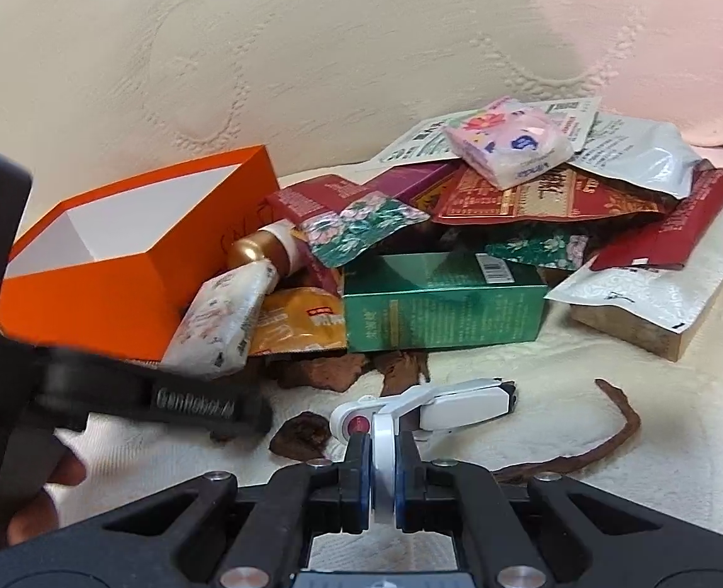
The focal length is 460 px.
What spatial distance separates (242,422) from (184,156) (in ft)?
1.390

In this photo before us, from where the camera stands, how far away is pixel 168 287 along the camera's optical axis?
0.276m

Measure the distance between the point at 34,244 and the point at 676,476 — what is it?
0.605 m

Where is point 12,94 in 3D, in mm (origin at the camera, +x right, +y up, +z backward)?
(-506, 307, -525)

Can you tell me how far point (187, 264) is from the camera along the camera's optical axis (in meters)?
0.278

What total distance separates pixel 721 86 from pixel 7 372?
0.516 metres

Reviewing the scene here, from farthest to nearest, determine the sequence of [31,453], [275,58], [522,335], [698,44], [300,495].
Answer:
[275,58], [698,44], [522,335], [31,453], [300,495]

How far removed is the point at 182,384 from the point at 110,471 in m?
0.136

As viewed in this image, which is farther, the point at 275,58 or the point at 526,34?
the point at 275,58

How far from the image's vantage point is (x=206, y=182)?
418 millimetres

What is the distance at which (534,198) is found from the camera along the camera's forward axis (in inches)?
9.40

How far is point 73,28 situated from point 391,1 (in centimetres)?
40.1

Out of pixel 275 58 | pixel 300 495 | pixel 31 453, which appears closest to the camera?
pixel 300 495

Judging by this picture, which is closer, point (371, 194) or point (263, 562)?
point (263, 562)

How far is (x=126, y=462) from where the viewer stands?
0.791ft

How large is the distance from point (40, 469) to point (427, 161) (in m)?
0.288

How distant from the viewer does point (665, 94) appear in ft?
1.106

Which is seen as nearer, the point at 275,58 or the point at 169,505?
the point at 169,505

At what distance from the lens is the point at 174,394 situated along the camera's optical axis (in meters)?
0.153

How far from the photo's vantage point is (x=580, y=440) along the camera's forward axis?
178 millimetres

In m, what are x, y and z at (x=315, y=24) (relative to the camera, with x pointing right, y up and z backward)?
(-0.043, 0.252, -0.400)

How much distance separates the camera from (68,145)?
54.6 cm

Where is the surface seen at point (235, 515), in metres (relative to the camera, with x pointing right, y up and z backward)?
(-0.024, -0.041, -0.082)
